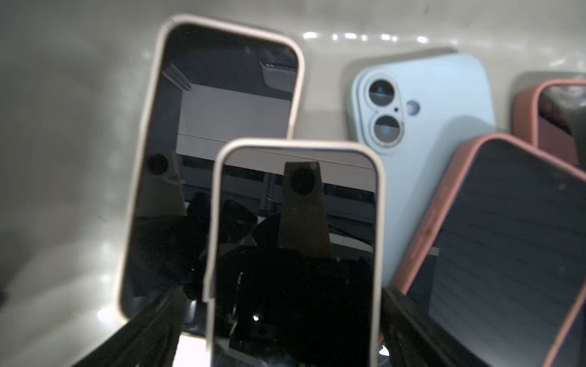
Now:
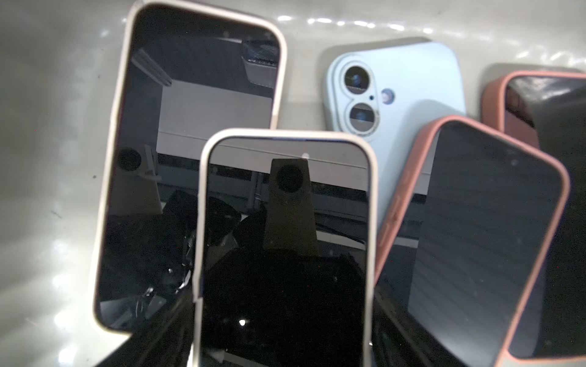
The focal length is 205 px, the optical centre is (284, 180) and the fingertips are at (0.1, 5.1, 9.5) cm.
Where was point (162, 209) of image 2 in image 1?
[186, 211]
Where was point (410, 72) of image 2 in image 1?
[436, 85]
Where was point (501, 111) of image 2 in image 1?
[534, 120]
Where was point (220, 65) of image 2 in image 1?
[238, 71]
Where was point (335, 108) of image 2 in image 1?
[359, 119]
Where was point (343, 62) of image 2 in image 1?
[368, 76]
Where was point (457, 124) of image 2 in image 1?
[499, 142]
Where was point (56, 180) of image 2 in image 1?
[102, 188]
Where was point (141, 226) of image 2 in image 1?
[167, 227]
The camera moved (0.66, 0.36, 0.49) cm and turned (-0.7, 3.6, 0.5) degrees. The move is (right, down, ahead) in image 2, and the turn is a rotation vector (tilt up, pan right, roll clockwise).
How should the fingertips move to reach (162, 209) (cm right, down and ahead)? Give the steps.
Match in image 1: (186, 211)
Lens distortion: small
With the camera's turn undone = (186, 211) rotated by (0.7, -3.6, -0.5) degrees = (170, 210)
Disparity in x = 170 - 162 = 8 px, too small to triangulate
Depth ≈ 10.5 cm
Right of the camera = (x - centre x) · depth / focal length = (162 - 284) · 10.5 / 205 = -6.2 cm
Down from the camera = (y - centre y) · depth / focal length = (209 - 180) · 10.5 / 205 = 1.5 cm
Offset = (right, down, depth) - fingertips = (-6.2, 1.5, 10.5) - (0.1, 5.1, 9.5) = (-6.3, -3.6, 1.0) cm
Is that point where the fingertips would close? no
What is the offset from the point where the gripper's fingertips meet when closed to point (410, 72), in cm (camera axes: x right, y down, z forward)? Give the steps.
Match in image 1: (436, 85)
Lens distortion: small, but non-square pixels can throw off triangulation
Depth ≈ 10.8 cm
Right of the camera ≈ 6.7 cm
Down from the camera ≈ -5.3 cm
Offset = (right, down, depth) - fingertips = (6.7, -5.3, 10.8) - (0.1, 5.1, 9.5) = (6.6, -10.4, 1.3) cm
Is that point where the fingertips would close? no
